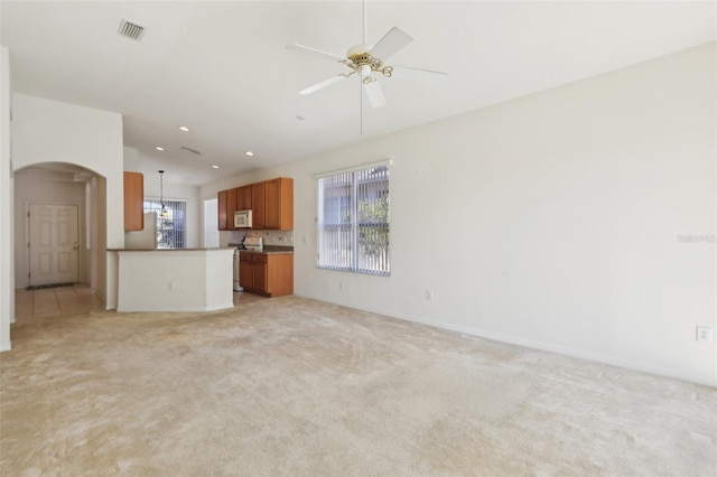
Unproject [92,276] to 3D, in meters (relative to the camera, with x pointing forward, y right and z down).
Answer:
(7.23, -5.57, 0.79)

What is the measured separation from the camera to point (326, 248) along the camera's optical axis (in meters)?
6.07

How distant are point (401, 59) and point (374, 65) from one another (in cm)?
111

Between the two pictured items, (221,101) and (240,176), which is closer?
(221,101)

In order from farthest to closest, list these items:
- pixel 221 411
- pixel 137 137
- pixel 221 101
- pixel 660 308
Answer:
pixel 137 137 > pixel 221 101 > pixel 660 308 > pixel 221 411

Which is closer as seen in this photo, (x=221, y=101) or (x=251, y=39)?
(x=251, y=39)

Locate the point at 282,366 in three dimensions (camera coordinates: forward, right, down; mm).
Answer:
(3080, -675, 1145)

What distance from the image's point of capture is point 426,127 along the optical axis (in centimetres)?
448

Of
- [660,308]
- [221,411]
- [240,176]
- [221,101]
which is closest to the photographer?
[221,411]

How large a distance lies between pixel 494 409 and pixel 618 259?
186cm

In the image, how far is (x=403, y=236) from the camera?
4.75 m

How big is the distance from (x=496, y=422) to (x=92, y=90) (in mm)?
5533

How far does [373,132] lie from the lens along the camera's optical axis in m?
4.95

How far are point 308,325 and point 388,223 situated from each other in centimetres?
178

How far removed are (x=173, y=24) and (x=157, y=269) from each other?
353 cm

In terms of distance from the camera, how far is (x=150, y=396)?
2.49 meters

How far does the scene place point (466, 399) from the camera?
8.14 feet

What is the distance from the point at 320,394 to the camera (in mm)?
2547

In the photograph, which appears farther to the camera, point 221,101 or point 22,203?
point 22,203

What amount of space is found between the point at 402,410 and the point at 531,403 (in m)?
0.92

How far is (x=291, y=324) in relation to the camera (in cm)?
454

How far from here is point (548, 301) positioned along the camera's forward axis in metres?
3.49

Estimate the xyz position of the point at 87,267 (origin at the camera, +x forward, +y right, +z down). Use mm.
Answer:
(7660, -6004, 634)
